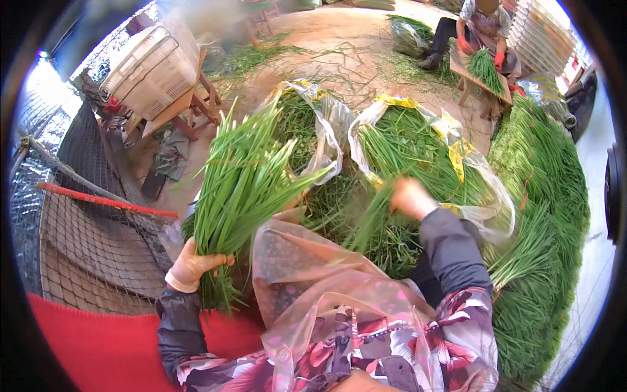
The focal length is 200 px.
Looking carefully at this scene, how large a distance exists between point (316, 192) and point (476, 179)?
676 mm

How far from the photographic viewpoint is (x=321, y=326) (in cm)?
24.5

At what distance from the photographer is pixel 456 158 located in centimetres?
53.7

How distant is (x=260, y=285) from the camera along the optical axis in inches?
18.00

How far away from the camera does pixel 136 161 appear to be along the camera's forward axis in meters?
1.098

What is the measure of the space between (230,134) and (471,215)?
0.630 meters

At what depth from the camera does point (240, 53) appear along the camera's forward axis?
4.915 feet

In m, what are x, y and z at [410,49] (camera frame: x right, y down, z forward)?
(0.761, -1.164, 1.155)

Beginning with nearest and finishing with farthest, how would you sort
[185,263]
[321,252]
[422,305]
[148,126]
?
[185,263], [422,305], [321,252], [148,126]

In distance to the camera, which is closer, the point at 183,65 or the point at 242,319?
the point at 242,319

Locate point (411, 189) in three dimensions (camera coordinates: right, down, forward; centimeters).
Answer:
(19.9, -1.1, 38.7)

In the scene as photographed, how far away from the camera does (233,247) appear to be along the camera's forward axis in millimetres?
301

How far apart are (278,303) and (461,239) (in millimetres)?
444

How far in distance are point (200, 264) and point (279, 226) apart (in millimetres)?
298

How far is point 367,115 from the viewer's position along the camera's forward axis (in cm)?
66.6

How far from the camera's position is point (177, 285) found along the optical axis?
0.238 m

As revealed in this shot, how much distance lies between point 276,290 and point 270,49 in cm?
195.5

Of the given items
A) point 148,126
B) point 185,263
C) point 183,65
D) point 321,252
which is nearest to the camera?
point 185,263

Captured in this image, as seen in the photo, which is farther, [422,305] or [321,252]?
[321,252]

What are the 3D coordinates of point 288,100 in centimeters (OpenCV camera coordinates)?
(-12.8, -44.6, 87.1)

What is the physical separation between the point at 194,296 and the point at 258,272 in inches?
8.15

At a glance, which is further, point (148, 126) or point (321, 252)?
point (148, 126)

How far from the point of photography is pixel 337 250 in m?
0.558
